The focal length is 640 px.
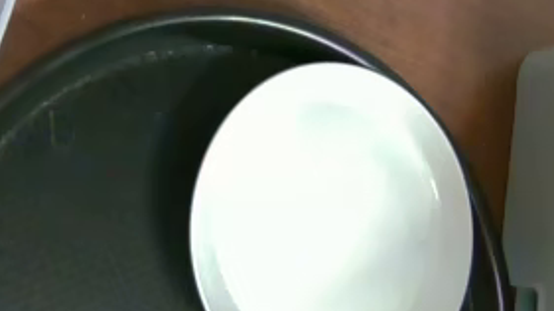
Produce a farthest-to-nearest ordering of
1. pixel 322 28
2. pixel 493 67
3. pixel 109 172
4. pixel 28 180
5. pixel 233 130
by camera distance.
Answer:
1. pixel 493 67
2. pixel 322 28
3. pixel 233 130
4. pixel 109 172
5. pixel 28 180

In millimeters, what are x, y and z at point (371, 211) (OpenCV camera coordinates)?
(56, 34, 385)

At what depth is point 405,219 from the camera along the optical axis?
0.396 m

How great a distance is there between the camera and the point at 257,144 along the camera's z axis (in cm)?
34.9

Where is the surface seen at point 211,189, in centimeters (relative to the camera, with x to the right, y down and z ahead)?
(-3.4, 1.8, 32.7)

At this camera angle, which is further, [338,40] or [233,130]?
[338,40]

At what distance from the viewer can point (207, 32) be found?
1.111 feet

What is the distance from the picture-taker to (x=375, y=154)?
39.2cm

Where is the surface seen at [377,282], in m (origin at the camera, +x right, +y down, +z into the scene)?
(0.059, 0.076, 0.381)

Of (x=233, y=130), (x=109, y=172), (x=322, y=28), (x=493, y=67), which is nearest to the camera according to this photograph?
(x=109, y=172)

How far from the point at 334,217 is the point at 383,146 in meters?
0.056

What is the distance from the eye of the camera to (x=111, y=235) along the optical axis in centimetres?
30.6

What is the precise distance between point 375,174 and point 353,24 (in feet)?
0.307

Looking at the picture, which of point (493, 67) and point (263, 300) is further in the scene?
point (493, 67)

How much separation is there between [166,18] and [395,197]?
17.4 cm

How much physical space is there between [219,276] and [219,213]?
0.033 metres

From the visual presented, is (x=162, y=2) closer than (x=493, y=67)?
Yes

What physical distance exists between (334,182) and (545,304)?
16.1 cm

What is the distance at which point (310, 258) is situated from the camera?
0.360m

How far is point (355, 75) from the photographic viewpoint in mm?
371

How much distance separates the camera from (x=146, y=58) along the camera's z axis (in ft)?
1.074

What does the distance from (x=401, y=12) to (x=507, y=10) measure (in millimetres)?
102

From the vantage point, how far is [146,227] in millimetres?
316
